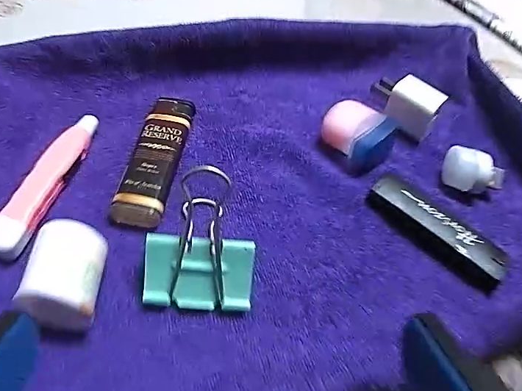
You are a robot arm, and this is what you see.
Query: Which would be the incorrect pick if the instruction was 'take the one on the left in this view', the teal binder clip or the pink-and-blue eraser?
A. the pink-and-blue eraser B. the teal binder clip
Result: A
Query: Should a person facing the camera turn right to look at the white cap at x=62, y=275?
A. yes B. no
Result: A
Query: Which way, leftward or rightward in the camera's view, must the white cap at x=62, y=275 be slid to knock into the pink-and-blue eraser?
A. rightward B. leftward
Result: A
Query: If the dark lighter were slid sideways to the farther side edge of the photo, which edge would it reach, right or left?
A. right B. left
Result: A
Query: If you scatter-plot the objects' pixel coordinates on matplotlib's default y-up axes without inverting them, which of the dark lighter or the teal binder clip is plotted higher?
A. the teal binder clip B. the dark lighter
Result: A
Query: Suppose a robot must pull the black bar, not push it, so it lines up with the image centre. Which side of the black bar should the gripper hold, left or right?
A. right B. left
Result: B
